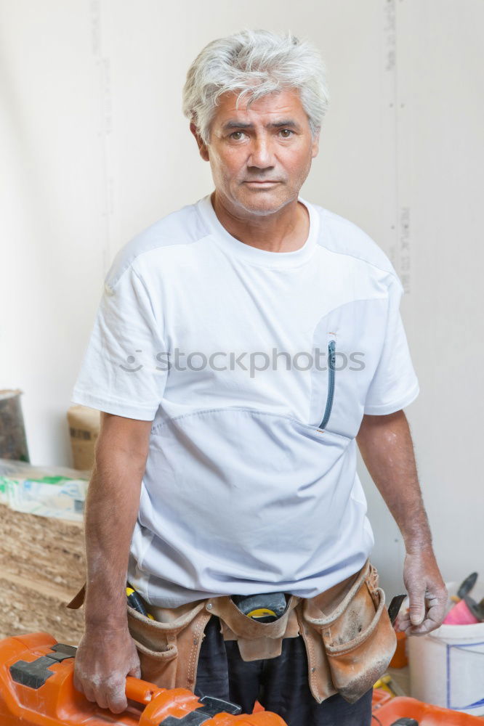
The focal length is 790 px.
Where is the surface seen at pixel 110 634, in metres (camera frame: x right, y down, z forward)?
(-0.22, 0.45, 1.30)

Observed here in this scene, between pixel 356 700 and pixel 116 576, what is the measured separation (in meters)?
0.54

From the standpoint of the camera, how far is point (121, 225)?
11.3 ft

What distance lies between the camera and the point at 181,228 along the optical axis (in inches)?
52.9

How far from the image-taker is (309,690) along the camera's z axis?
4.75 ft

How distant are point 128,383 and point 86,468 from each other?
7.84 feet

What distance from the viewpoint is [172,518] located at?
1362mm

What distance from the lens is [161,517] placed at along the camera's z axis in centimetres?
136

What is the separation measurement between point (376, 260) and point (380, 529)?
1558 millimetres

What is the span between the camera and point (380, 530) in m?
2.78

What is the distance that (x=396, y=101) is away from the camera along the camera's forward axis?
8.14 feet

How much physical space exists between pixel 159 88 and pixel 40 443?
180 centimetres

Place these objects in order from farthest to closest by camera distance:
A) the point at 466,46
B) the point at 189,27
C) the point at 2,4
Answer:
the point at 2,4
the point at 189,27
the point at 466,46

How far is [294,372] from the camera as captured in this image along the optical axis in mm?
1359

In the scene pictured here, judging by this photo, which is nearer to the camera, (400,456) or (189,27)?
(400,456)

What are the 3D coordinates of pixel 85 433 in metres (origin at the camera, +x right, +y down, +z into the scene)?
(-0.69, 0.31, 3.51)

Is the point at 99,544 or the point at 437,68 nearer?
the point at 99,544

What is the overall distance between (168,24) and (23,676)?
99.4 inches

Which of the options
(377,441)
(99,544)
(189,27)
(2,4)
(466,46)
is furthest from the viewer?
(2,4)

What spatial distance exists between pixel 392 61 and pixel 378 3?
0.18 m

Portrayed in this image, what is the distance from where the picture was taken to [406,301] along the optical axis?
2586 mm

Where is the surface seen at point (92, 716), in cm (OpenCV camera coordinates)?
(-25, 58, 130)

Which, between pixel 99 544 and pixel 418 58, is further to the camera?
pixel 418 58
